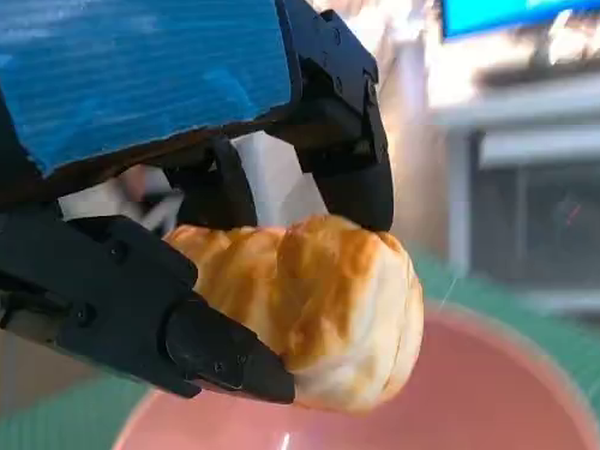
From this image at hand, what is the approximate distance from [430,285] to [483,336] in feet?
0.78

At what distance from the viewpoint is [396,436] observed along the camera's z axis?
0.818 ft

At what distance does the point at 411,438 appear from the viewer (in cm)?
24.5

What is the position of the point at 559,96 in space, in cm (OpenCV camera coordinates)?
(46.8, -23.1, 84.8)

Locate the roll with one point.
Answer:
(322, 305)

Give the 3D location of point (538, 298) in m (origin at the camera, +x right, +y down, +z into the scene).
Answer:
(0.593, 0.183, 1.157)

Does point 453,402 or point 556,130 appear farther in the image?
point 556,130

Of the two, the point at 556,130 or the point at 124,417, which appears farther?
the point at 556,130

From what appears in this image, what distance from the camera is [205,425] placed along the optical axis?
0.23 m

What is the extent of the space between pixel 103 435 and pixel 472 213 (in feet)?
3.12

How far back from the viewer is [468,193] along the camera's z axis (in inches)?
42.35

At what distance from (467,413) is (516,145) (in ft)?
2.64

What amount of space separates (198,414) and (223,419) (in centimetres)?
1.6

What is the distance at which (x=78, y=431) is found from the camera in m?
0.35

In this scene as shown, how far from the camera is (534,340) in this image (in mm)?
360

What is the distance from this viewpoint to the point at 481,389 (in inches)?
8.63

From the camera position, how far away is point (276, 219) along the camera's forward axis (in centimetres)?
128.8

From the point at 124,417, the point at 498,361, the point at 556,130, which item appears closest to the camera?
the point at 498,361
